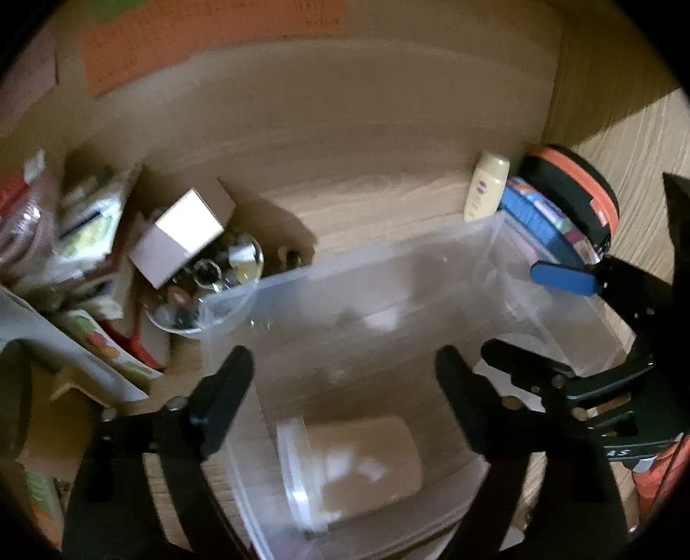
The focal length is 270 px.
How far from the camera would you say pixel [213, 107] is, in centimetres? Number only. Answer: 15.1
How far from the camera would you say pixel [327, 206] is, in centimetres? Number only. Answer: 25.8
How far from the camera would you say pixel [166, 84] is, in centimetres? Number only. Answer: 12.0
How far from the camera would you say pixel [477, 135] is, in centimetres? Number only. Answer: 25.0
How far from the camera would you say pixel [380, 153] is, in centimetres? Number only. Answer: 23.6
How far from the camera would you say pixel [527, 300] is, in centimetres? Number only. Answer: 20.1
